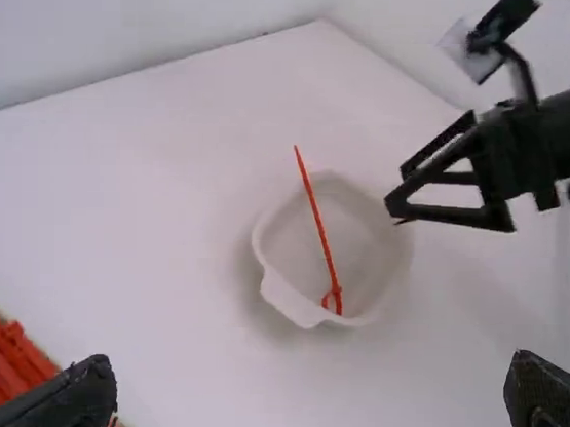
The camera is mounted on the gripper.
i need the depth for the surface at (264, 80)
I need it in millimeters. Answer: 643 millimeters
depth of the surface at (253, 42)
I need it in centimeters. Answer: 71.9 centimeters
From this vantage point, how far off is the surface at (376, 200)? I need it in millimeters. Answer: 470 millimeters
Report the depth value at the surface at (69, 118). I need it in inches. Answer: 17.3 inches
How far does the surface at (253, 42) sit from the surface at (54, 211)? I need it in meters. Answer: 0.491 meters
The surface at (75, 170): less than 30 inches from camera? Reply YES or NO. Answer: YES
